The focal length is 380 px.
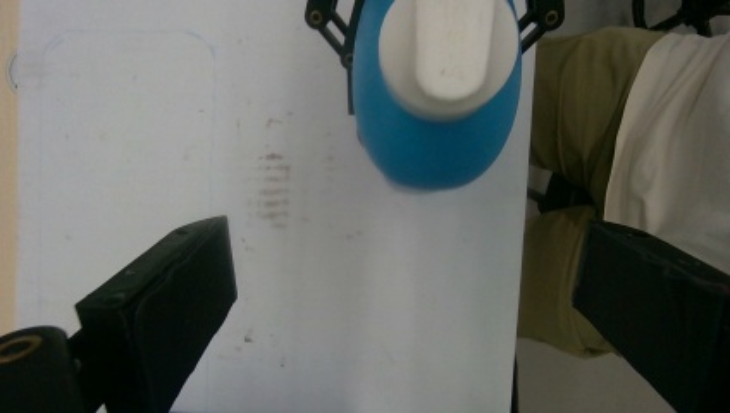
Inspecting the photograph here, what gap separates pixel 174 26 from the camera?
35.9 cm

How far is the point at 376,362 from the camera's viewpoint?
0.359 metres

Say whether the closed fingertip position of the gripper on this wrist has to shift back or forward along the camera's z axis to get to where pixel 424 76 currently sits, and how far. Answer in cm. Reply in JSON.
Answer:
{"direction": "back", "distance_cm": 3.4}

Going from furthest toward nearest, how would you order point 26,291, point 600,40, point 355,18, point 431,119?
point 600,40 → point 26,291 → point 355,18 → point 431,119

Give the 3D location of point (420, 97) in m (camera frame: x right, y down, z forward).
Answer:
(0.012, -0.025, 0.084)

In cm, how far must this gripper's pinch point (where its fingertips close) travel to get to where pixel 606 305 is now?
5.6

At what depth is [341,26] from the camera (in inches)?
6.45

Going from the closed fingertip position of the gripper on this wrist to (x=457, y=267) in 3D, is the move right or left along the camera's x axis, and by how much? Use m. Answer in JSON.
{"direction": "right", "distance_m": 0.077}

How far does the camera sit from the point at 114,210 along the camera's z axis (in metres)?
0.370

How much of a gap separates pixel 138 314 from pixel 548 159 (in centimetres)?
49.1

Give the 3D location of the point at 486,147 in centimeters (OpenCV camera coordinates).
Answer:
(3.5, -1.7, 10.8)

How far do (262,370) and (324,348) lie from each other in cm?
6.6

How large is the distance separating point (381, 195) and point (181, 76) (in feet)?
0.739

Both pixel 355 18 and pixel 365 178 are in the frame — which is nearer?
pixel 355 18

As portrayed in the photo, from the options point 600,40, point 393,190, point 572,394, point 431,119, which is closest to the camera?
point 431,119

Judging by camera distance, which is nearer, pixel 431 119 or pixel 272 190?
pixel 431 119

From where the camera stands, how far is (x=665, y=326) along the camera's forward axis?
68 millimetres

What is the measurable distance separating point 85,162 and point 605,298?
0.444 meters

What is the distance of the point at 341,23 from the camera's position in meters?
0.163

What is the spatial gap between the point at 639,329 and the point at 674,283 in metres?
0.013

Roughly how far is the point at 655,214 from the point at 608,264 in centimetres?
36.1

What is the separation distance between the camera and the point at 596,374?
0.967 meters

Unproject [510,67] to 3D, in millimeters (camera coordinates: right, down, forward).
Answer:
(35, -34, 90)

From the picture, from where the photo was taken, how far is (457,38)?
0.077 m

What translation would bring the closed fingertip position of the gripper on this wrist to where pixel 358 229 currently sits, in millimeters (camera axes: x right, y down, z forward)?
(-16, 14, 242)

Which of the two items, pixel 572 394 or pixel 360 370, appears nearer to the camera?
pixel 360 370

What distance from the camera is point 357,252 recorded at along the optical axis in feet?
1.170
